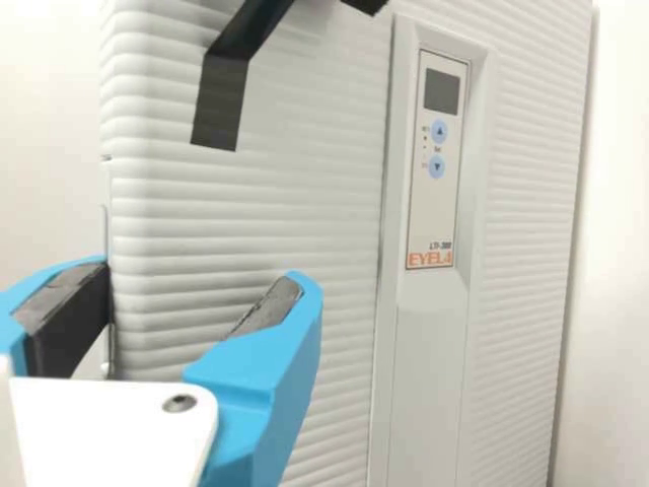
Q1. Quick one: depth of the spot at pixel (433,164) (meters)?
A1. Around 0.156 meters

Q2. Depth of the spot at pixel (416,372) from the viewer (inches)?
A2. Around 6.2 inches

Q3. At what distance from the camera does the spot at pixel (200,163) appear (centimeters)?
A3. Around 11.0 centimeters

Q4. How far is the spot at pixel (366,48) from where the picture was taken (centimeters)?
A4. Around 13.3 centimeters

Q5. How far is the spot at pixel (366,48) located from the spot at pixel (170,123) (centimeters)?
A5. Around 6.2 centimeters

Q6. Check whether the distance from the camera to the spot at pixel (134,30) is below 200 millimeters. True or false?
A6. True

